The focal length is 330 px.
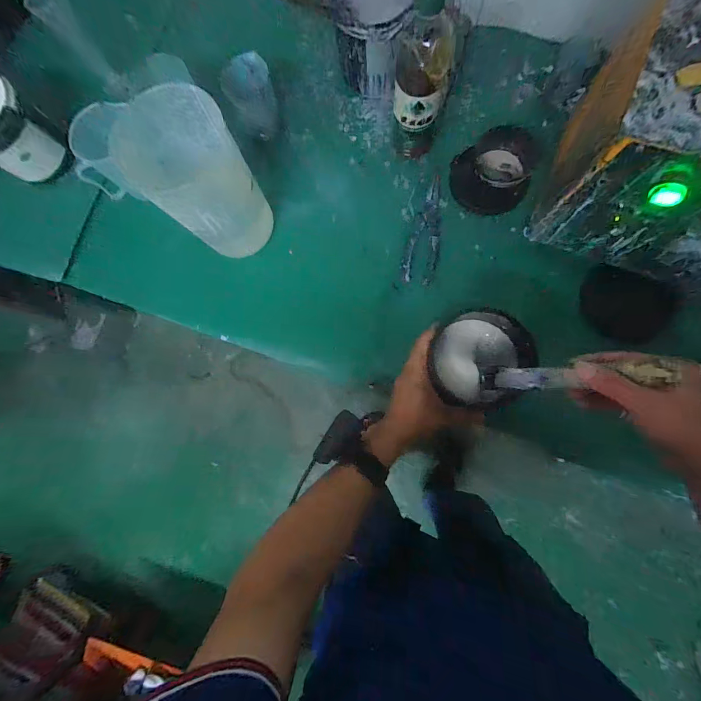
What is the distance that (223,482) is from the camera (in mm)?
461

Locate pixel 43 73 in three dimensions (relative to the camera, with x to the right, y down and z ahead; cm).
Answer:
(-61.3, -55.4, 66.9)

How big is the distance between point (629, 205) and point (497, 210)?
0.190 metres

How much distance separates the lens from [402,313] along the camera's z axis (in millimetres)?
508

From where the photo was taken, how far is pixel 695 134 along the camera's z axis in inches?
11.59

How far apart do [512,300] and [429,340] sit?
0.579 feet

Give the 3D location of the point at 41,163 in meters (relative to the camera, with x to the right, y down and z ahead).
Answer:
(-0.525, -0.319, 0.569)

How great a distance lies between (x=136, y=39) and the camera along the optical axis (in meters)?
0.581

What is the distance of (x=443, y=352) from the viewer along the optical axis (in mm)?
437

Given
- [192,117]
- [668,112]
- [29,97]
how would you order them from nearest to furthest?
[668,112] < [192,117] < [29,97]

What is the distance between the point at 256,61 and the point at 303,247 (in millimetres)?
275

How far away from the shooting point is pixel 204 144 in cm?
41.8

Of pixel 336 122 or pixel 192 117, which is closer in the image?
pixel 192 117

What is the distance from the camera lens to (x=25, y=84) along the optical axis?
2.186 ft

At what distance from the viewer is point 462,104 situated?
573 mm

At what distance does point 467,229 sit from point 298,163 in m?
0.301

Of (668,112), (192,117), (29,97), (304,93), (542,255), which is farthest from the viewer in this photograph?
(29,97)

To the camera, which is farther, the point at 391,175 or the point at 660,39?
the point at 391,175

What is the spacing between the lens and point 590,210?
40.8 centimetres

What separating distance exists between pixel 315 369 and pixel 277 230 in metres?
0.234

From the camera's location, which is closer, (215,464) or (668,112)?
(668,112)

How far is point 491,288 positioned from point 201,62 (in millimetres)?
629

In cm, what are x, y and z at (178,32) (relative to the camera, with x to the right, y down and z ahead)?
(-30.0, -55.3, 58.2)
